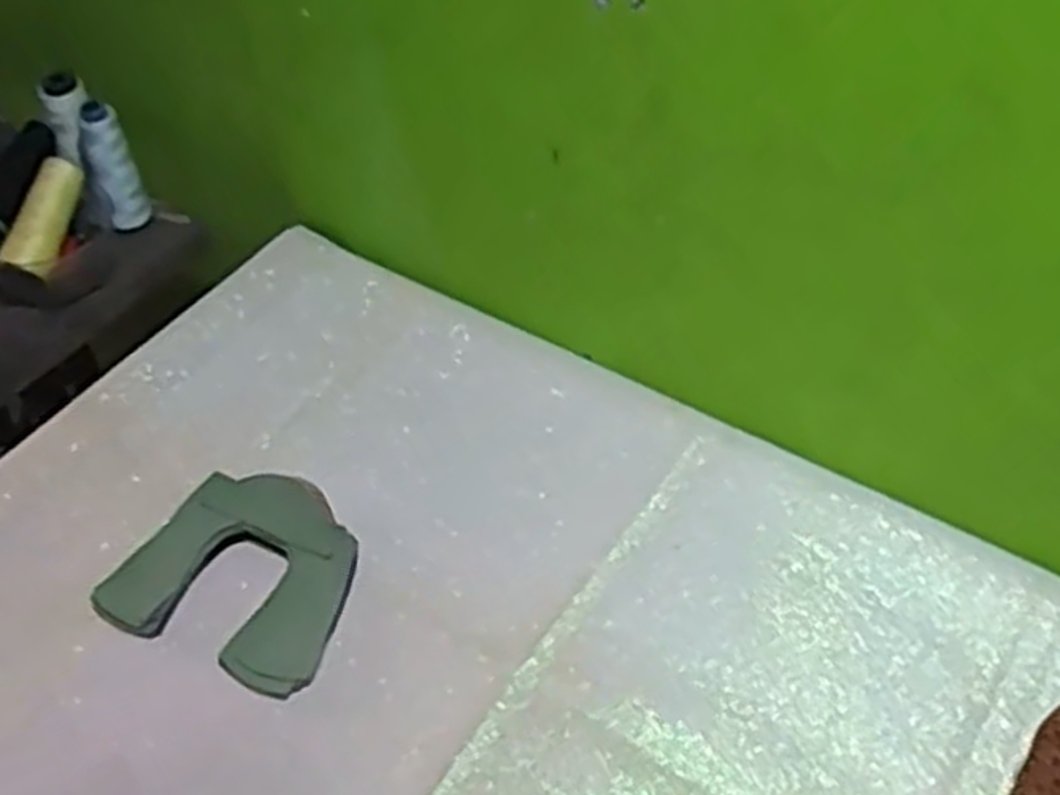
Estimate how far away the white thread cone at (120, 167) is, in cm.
96.9
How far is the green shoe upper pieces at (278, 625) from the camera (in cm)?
75.1
